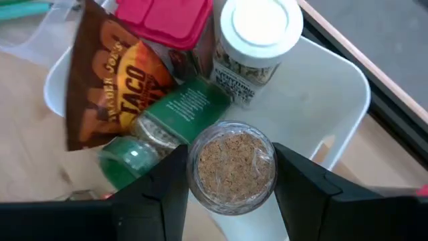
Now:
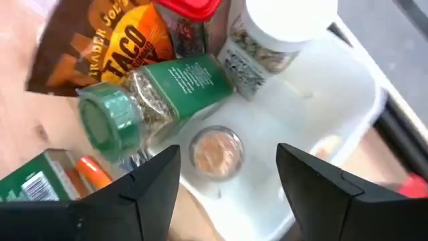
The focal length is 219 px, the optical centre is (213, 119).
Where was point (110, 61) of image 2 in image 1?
[123, 103]
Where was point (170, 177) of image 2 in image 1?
on the gripper
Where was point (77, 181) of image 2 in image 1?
hidden
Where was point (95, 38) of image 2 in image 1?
[105, 87]
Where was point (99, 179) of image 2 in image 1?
hidden
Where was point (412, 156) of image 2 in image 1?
[418, 143]
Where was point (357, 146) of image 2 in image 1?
[362, 140]
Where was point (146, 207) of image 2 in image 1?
on the gripper
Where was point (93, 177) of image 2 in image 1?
hidden
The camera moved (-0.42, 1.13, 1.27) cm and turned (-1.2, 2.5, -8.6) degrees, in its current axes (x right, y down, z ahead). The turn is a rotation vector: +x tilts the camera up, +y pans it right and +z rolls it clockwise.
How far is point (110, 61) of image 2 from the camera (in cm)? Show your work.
In image 1: (123, 103)
Lens distortion: small
Without the rotation = (123, 103) rotated by (1.2, -2.5, 8.6) degrees = (115, 84)
Parallax in y = 84 - 61 = 23 px
Pixels from centre = 84 - 119 = -35 px
Depth = (focal length * move down - pixels from centre * move ahead) / parallax = (219 * 1.13 - (-35) * 1.27) / 23 = (247.47 - (-44.45)) / 23 = 291.92 / 23 = 12.7 cm
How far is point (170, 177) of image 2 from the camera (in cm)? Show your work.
In image 1: it moves with the camera, so can't triangulate
Estimated depth: about 8.6 cm
